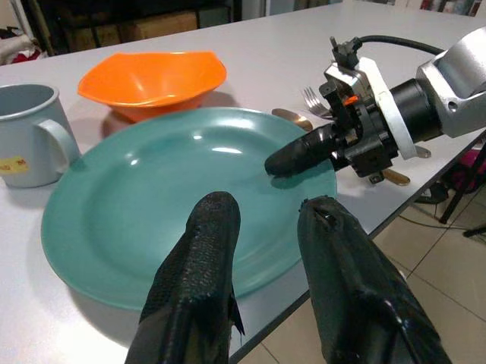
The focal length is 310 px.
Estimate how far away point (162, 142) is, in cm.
30.4
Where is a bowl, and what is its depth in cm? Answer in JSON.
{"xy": [153, 80], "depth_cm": 42.4}
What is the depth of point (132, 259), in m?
0.215
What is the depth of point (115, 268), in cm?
20.1
